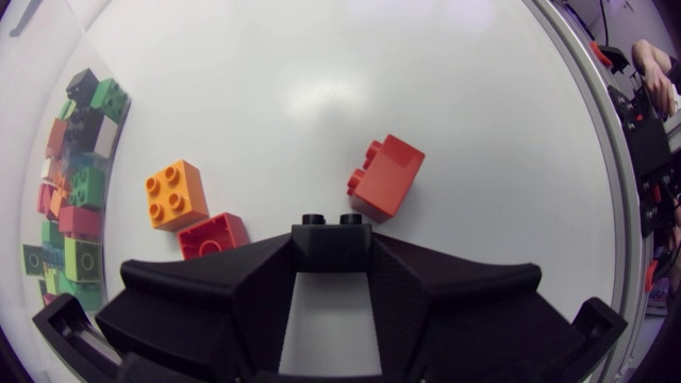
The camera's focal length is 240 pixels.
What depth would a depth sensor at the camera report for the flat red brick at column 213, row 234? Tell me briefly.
Roughly 10.8 centimeters from the viewpoint.
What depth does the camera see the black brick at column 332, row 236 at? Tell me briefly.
Maybe 9.3 centimeters.
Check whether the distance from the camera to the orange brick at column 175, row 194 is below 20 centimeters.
Yes.
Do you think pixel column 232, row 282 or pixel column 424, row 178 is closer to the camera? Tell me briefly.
Looks like pixel column 232, row 282.
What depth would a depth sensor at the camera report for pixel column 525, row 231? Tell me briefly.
Its depth is about 11.4 centimeters.
